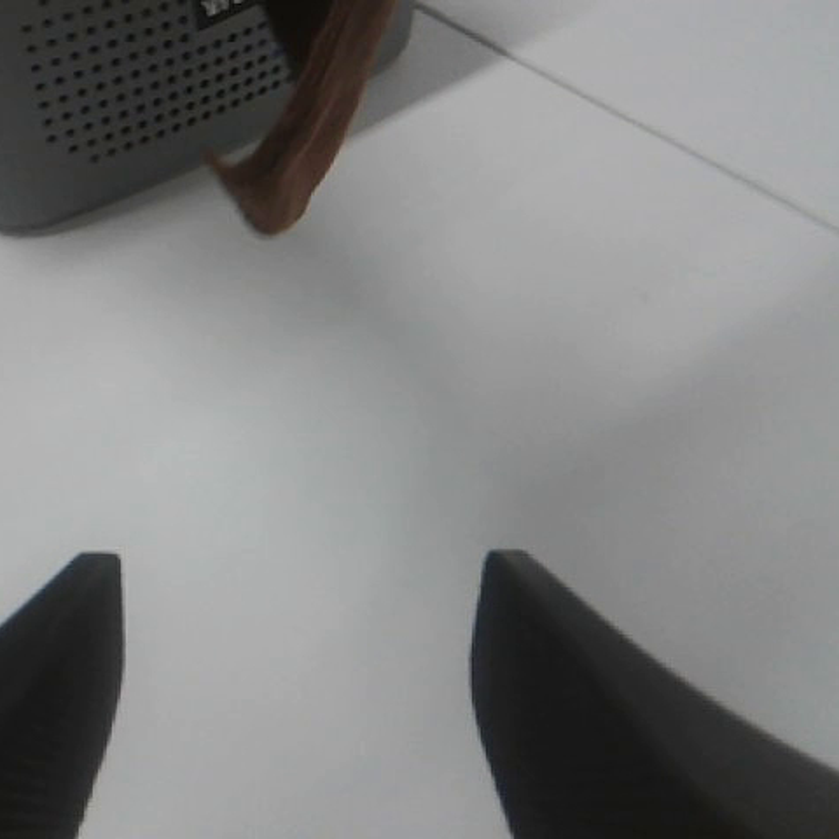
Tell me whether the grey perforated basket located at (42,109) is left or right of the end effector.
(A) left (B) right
A
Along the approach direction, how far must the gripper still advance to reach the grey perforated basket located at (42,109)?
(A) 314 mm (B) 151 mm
A
